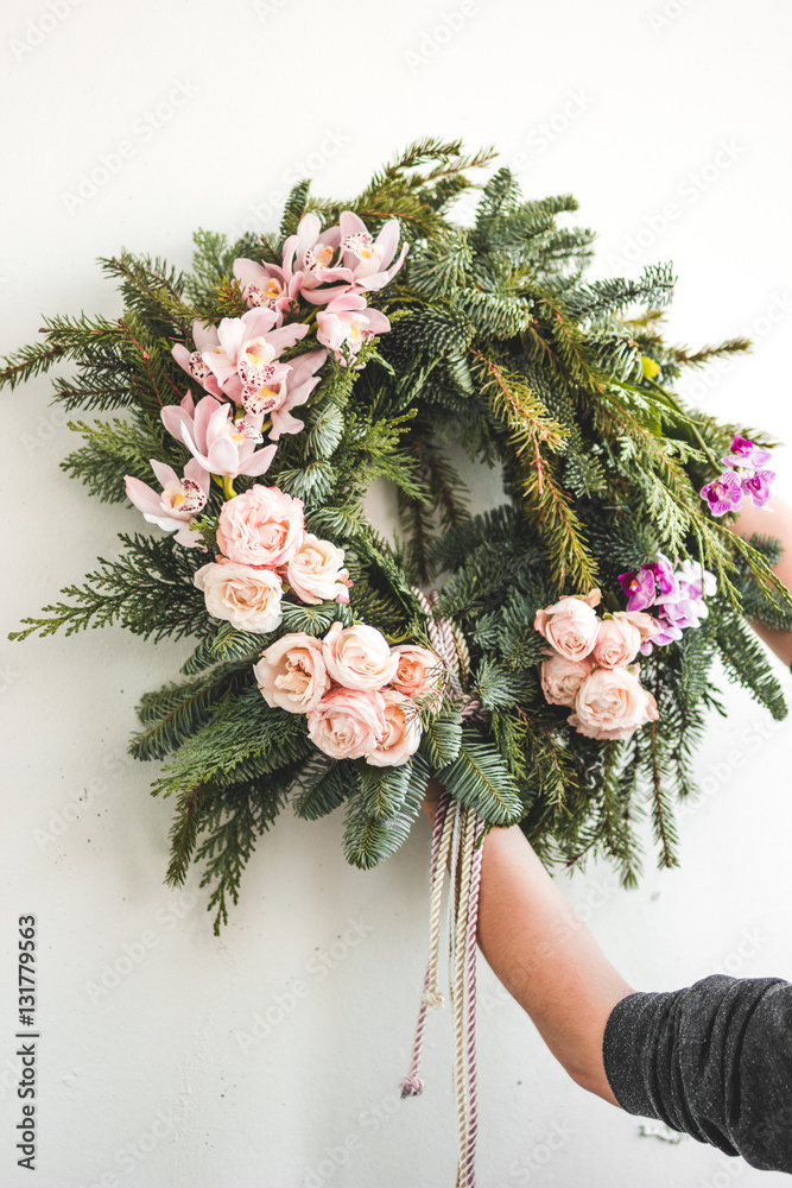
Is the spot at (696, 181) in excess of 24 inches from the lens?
yes
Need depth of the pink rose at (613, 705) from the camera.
29.3 inches
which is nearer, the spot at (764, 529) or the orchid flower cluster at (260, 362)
the orchid flower cluster at (260, 362)
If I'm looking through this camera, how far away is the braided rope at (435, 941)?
29.8 inches
